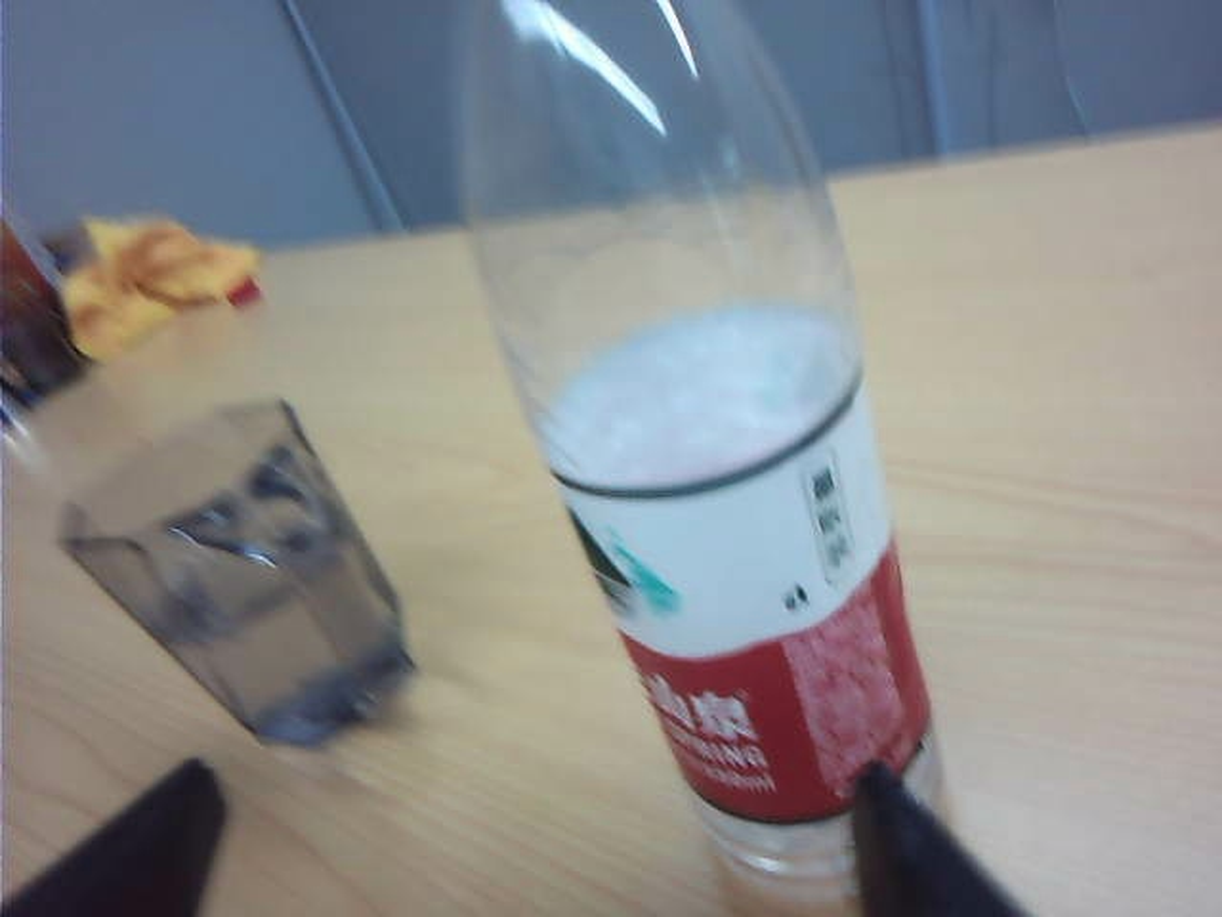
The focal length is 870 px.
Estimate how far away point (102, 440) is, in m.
0.674
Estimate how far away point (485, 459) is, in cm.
45.2
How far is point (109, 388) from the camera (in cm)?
79.7
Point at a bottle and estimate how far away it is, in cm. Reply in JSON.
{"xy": [739, 344], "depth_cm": 13.4}
